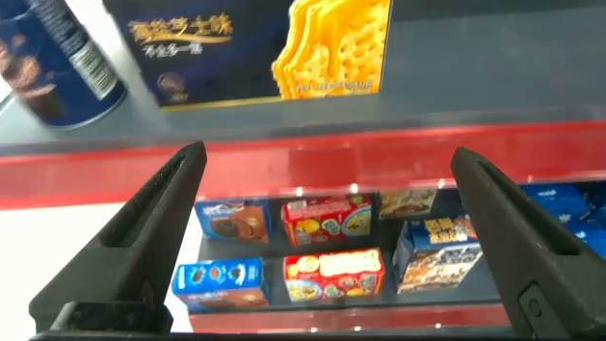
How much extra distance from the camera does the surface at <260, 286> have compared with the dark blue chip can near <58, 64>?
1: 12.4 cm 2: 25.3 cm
2
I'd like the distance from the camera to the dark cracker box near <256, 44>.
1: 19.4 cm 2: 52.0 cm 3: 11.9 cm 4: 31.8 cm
1
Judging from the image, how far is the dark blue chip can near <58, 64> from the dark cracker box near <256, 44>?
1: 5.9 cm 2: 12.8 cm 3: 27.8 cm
2
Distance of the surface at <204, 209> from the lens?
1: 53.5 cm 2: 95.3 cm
1
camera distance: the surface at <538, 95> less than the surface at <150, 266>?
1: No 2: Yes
1
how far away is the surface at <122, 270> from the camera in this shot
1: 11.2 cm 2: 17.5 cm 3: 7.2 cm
3
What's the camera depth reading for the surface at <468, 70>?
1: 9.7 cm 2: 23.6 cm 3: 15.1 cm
2
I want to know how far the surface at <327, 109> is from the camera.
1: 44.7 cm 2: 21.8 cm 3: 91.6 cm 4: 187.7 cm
2
